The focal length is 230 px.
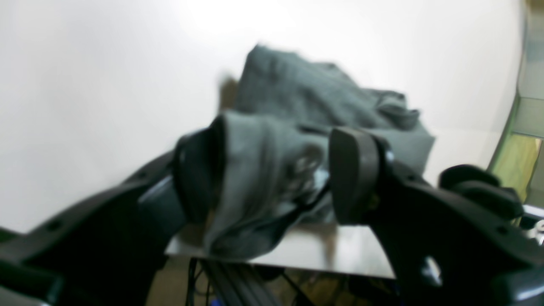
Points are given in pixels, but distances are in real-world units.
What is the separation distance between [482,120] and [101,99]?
594 millimetres

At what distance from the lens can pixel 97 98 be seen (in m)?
0.126

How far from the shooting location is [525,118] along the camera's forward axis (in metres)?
0.560

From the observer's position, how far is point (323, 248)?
264 mm

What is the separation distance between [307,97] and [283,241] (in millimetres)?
142

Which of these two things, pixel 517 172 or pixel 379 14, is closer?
pixel 379 14

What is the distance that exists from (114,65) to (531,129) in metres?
0.832

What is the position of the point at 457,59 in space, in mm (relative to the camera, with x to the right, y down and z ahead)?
(273, -145, 345)

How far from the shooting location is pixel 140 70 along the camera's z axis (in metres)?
0.135

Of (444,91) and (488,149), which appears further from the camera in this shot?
(488,149)

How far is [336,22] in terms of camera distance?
20.7 cm

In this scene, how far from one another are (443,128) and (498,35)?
0.236 meters

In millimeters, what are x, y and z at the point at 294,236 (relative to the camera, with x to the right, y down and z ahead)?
(18, 83, 234)

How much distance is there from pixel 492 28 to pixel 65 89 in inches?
23.29

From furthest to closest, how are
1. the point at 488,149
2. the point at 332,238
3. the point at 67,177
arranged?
the point at 488,149 → the point at 332,238 → the point at 67,177

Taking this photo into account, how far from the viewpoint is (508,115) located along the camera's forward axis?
535mm

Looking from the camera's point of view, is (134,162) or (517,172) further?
(517,172)

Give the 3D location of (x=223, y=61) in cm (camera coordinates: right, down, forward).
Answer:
(-3.7, -6.5, 16.0)

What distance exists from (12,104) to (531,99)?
88.1 cm

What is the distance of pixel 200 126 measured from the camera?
0.523ft

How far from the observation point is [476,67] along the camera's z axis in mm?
388

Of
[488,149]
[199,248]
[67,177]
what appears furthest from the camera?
[488,149]

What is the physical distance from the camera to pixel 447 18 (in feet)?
1.010
